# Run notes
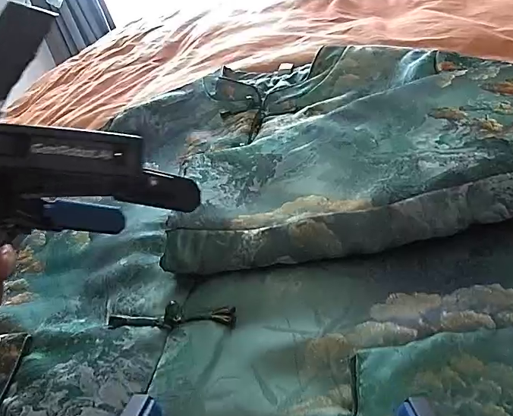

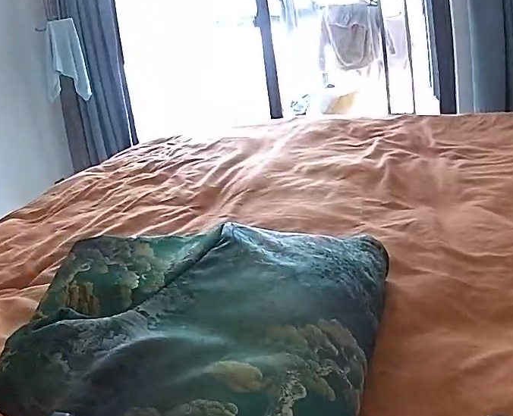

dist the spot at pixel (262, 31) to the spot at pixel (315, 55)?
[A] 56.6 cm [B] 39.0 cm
B

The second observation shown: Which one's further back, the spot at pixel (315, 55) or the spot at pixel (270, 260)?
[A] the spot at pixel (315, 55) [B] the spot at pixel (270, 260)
A

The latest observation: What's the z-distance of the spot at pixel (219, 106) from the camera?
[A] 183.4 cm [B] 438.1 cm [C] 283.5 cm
C

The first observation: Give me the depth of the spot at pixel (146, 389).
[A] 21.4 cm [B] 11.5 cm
A

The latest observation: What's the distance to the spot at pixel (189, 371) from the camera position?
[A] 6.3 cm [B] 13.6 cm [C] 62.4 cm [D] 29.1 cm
D

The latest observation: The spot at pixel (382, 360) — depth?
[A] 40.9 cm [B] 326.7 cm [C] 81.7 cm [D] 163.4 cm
A

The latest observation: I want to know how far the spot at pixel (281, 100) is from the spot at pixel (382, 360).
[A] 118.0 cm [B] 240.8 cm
B

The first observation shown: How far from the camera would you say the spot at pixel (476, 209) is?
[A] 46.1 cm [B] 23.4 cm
B

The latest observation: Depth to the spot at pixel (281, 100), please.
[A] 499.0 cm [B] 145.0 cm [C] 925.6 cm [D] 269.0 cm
D

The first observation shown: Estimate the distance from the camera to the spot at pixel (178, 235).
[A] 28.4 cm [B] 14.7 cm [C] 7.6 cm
A

